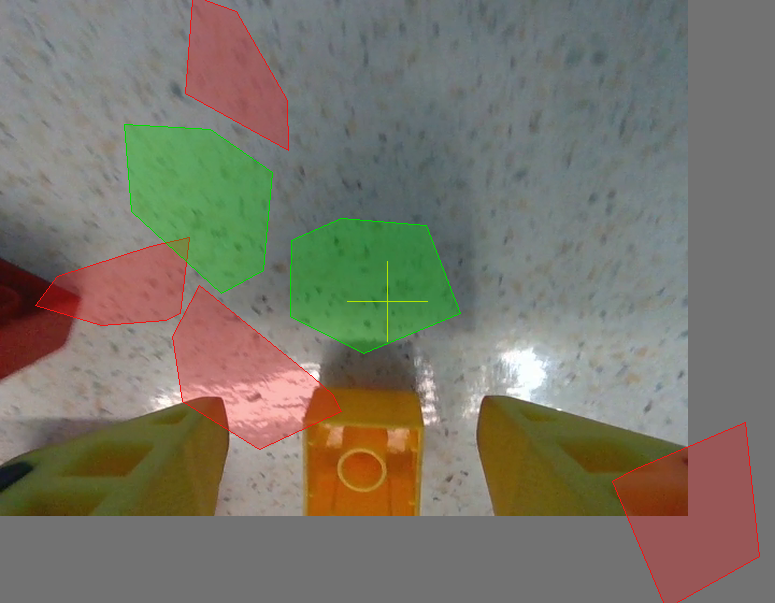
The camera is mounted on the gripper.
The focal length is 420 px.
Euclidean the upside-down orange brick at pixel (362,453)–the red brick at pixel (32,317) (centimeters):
10.0
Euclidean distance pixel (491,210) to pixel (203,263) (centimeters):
8.6
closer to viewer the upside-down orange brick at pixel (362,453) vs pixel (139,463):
pixel (139,463)
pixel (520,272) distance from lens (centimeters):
12.0
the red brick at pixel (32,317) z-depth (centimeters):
11.6
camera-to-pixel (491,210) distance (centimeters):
11.7
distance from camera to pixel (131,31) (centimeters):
11.6
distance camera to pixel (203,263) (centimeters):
12.8
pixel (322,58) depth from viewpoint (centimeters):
11.3
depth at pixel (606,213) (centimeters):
11.4
